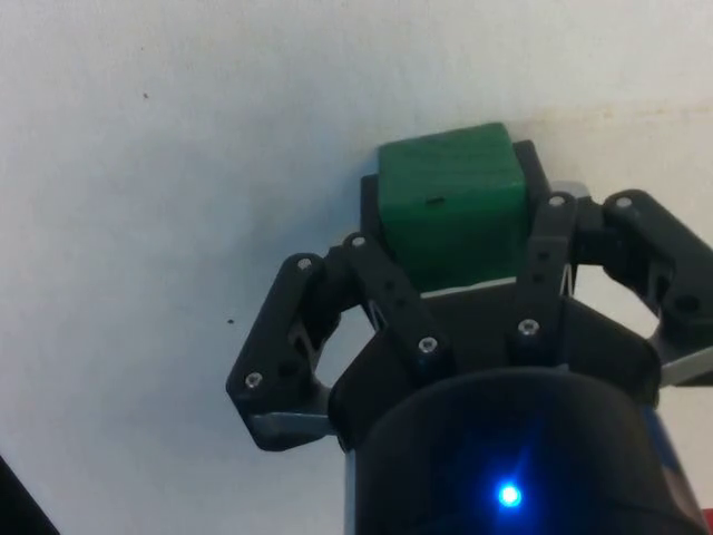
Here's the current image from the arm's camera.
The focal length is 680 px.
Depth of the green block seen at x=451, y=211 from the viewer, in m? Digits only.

0.219

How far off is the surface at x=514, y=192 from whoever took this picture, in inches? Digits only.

8.4

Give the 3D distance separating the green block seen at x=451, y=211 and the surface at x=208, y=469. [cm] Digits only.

25.2

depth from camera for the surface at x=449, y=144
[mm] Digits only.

252

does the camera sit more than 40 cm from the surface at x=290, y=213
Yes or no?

No

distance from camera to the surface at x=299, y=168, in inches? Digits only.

10.8

